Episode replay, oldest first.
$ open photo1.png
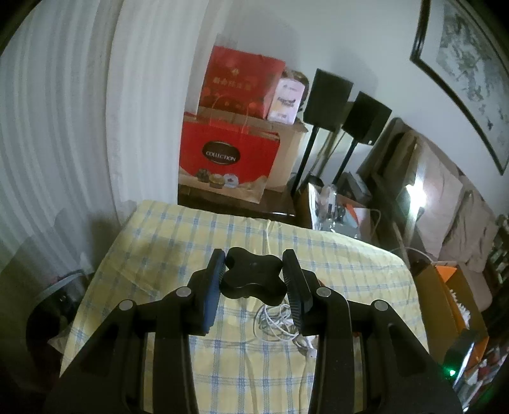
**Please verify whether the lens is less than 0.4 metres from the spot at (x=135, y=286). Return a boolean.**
true

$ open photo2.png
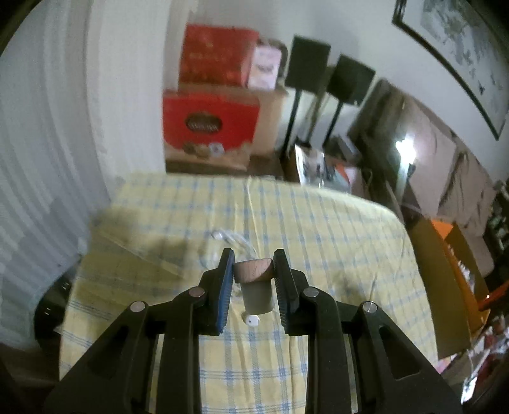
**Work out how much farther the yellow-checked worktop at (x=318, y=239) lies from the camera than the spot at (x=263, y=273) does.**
That's about 0.193 metres.

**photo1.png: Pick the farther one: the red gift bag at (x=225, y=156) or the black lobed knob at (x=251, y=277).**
It would be the red gift bag.

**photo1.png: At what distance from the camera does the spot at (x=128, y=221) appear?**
Maybe 0.282 metres.

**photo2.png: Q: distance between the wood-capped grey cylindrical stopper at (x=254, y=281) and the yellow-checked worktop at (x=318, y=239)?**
Best guess: 0.219 metres.

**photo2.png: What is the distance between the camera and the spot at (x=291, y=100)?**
0.806 metres from the camera.

